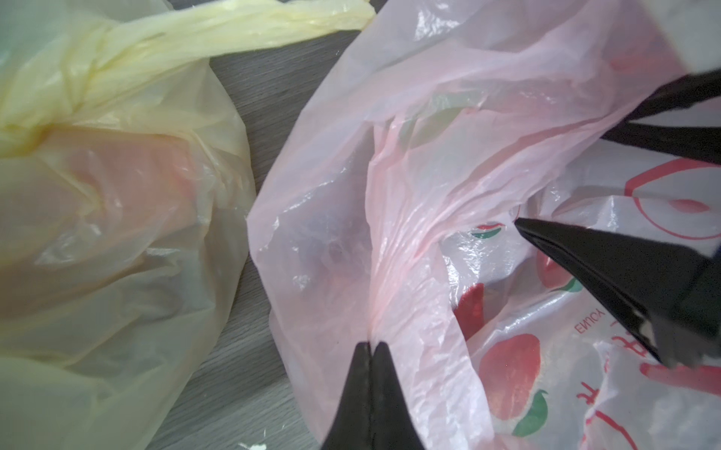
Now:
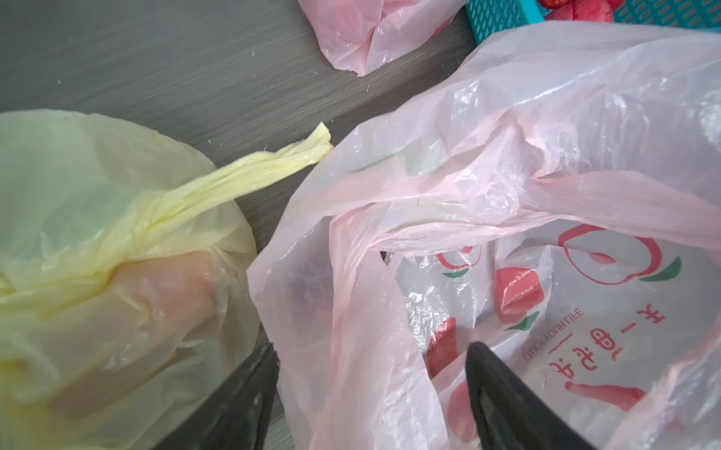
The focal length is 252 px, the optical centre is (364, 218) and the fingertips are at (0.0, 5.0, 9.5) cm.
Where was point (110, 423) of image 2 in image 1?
[48, 331]
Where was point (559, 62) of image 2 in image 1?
out of view
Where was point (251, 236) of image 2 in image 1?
[245, 138]
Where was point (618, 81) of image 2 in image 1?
out of view
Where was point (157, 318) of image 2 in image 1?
[111, 209]
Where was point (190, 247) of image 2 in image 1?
[160, 125]
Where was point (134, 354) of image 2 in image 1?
[81, 252]
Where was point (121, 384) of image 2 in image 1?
[64, 287]
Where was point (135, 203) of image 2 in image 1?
[64, 23]
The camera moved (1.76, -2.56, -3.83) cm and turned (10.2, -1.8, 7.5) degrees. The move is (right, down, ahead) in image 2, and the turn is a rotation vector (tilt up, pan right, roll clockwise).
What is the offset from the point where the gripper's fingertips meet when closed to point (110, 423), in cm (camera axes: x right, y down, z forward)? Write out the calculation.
Same point in image 1: (48, 331)
Lens distortion: small
Corrected for the turn = (48, 331) rotated by (-10.2, 1.8, -7.5) degrees = (54, 429)
Shift in x = 54 - 110 = -56 px
Pixels from centre = 54 - 364 = -310 px
Depth = (focal length × move right - pixels from centre × move ahead) / shift = (252 × 1.76 - (-310) × (-3.83)) / (-56) = (443.52 - 1187.3) / (-56) = -743.78 / (-56) = 13.3 cm
Right of the camera ≈ -13.4 cm
Down from the camera ≈ 10.2 cm
Offset = (right, down, depth) - fingertips = (-13.4, 10.2, 13.3) - (0.0, 5.0, 9.5) = (-13.4, 5.2, 3.8) cm
Between the fingers? no
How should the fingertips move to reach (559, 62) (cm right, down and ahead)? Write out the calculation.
Same point in image 1: out of view, so can't triangulate
Estimated depth ≈ 13.2 cm
Right of the camera ≈ 10.2 cm
Down from the camera ≈ -7.7 cm
Offset = (right, down, depth) - fingertips = (10.2, -7.7, 13.2) - (0.0, 5.0, 9.5) = (10.2, -12.7, 3.7) cm
Between the fingers? no
